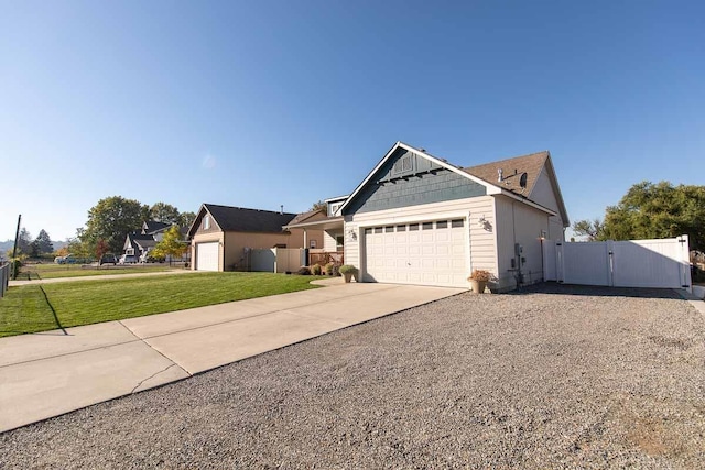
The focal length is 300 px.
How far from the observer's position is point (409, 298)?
30.5 feet

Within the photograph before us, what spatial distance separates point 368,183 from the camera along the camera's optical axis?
13.9 meters

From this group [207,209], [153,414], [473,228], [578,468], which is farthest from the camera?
[207,209]

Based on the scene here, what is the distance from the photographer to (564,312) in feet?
23.9

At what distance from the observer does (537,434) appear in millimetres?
2514

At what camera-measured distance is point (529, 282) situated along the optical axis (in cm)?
1249

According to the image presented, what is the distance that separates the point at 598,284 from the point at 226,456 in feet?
48.9

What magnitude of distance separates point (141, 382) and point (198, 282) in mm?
13006

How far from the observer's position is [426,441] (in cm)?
245

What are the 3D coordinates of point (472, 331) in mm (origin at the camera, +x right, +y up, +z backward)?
(2308, -1872, -5738)

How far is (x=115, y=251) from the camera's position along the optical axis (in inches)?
2435

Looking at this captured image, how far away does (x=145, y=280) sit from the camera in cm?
1750

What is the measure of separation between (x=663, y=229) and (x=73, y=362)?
89.6 feet

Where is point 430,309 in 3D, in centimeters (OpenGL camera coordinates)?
(204, -196, -779)

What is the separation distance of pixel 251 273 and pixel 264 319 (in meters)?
15.1

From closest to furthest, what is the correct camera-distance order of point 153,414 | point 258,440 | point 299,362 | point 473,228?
point 258,440
point 153,414
point 299,362
point 473,228

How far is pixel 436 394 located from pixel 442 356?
4.22 ft

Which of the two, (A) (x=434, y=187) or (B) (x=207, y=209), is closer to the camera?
(A) (x=434, y=187)

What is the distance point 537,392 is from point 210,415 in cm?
346

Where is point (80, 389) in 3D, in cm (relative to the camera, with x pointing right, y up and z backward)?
(-328, -186, -359)

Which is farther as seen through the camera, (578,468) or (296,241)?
(296,241)

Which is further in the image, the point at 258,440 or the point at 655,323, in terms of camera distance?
the point at 655,323

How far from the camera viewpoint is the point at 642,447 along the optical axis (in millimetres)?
2311
